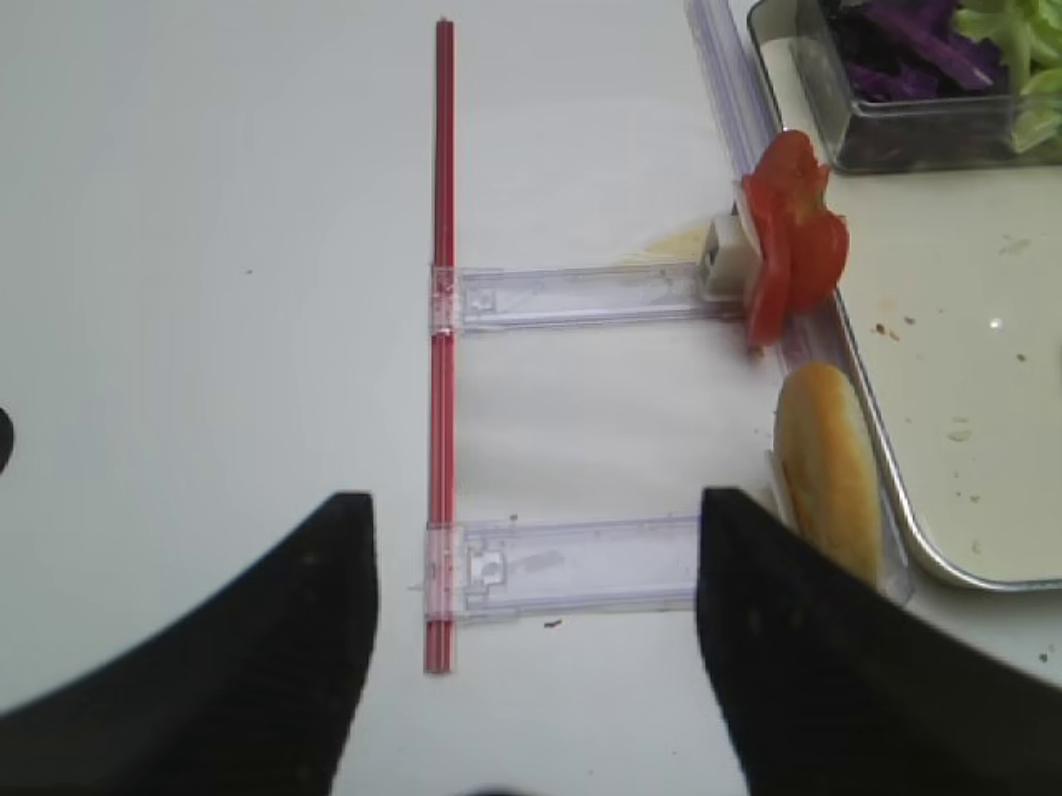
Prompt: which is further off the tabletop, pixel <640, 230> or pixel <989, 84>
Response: Pixel <989, 84>.

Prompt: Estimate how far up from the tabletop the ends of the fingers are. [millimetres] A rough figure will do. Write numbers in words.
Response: Two hundred eight millimetres.

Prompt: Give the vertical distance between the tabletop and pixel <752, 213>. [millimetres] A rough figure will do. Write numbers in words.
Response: Forty-eight millimetres.

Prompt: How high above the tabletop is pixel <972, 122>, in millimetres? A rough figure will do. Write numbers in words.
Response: Thirty-four millimetres.

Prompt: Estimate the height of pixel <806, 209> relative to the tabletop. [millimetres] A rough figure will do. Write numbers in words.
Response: Forty-six millimetres.

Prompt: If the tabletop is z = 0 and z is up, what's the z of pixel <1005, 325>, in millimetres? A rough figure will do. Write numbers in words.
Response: Zero millimetres.

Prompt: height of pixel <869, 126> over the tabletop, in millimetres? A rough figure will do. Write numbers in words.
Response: Thirty-four millimetres.

